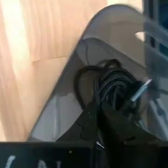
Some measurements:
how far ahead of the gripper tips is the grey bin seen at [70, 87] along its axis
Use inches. 3.2
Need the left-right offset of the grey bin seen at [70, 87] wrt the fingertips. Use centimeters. left by 2.6
